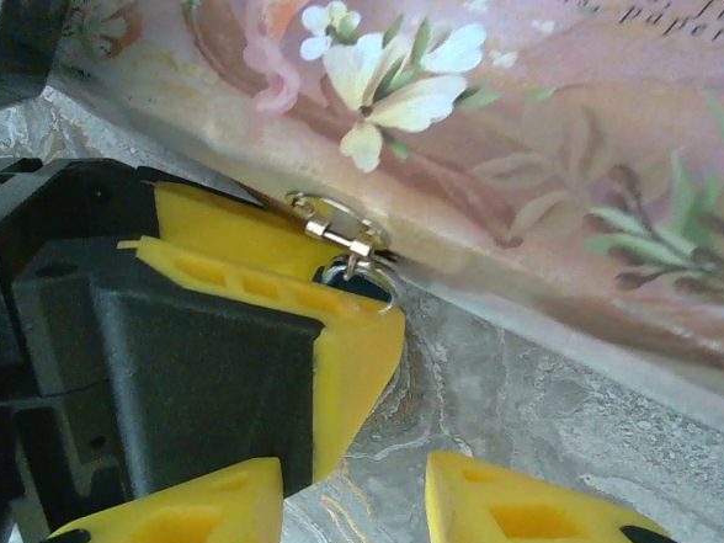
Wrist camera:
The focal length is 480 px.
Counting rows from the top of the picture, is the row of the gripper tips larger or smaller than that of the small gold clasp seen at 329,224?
larger
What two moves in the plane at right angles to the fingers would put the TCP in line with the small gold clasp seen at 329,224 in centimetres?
left by 0.5 and up by 4.2
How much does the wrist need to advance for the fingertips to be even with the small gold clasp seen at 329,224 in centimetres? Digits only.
3.1
